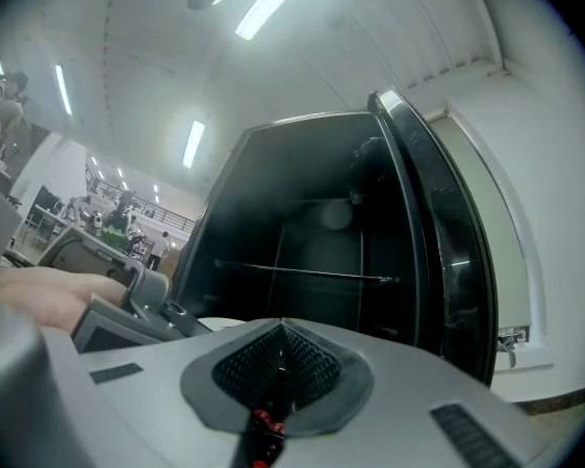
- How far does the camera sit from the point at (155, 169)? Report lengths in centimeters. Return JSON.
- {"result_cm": 285.8}
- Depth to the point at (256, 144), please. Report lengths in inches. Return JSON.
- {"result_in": 15.5}
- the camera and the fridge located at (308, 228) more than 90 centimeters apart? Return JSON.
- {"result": false}
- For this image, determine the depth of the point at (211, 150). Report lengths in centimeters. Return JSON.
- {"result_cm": 248.8}
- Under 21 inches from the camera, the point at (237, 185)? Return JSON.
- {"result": true}
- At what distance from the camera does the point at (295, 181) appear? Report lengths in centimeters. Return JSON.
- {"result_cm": 52.0}
